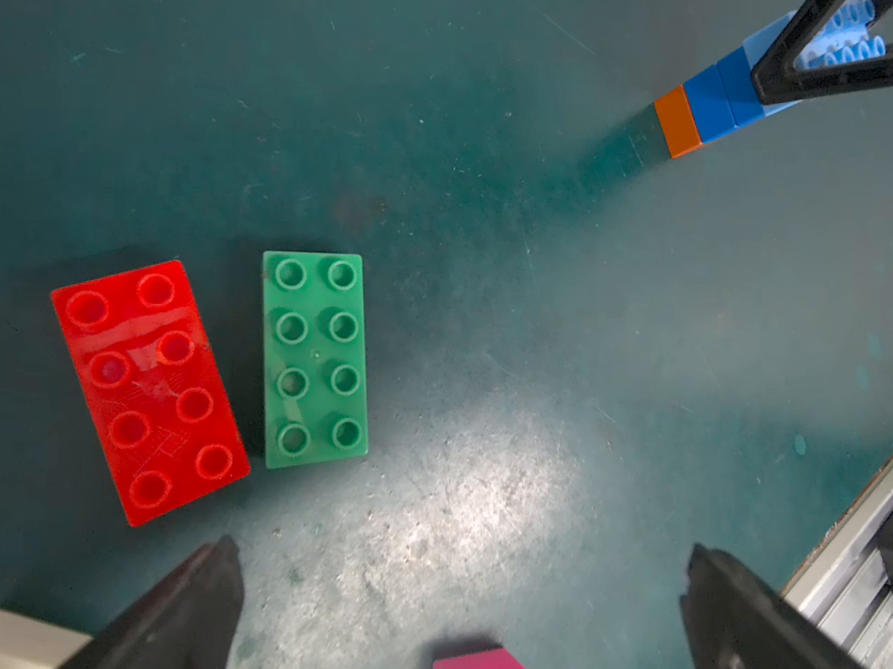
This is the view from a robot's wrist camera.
(1) If we moved the green long plastic brick at <311, 282> instead of the camera, which way sideways would it need to go to be horizontally centred in the photo?
Solution: right
(2) From this view, does the green long plastic brick at <311, 282> appear narrower than 2 cm? Reply YES or NO.
Solution: NO
